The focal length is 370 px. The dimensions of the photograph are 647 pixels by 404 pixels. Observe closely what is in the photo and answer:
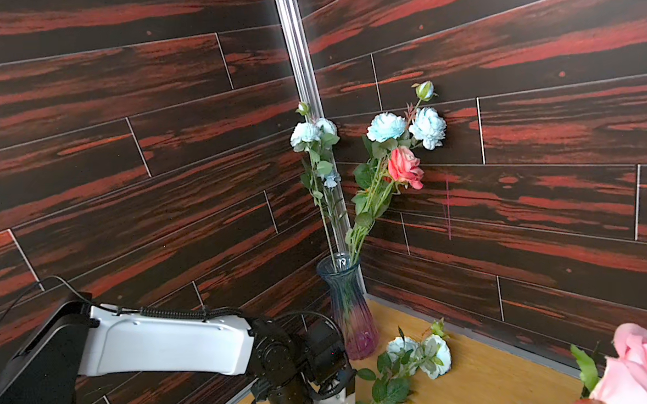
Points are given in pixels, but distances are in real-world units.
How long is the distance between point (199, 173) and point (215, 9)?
1.090ft

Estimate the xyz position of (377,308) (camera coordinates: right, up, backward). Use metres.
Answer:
(0.151, -0.276, -1.000)

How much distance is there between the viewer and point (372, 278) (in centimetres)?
106.4

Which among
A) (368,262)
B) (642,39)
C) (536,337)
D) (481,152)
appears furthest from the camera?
(368,262)

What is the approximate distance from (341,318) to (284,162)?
0.394m

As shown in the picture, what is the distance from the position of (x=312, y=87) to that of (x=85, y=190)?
1.762 ft

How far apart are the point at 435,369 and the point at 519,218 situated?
0.326 meters

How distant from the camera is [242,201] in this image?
898 mm

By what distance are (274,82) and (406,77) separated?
1.165ft

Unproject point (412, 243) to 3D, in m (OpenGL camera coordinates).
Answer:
(0.219, -0.097, -0.879)

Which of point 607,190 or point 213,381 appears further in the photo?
point 213,381

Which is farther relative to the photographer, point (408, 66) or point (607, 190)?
point (408, 66)

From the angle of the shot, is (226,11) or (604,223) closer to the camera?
(604,223)

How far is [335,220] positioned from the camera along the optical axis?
103.9 centimetres

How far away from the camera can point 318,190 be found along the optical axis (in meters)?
0.914

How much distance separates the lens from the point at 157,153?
773 mm

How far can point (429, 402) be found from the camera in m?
0.679

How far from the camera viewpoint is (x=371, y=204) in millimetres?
747

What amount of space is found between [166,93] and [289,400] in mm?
599

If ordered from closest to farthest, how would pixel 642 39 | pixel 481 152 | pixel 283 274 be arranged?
pixel 642 39
pixel 481 152
pixel 283 274

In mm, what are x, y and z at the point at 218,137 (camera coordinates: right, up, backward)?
(-232, 133, -853)

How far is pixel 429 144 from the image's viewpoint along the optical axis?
25.84 inches

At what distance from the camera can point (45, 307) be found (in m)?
0.675
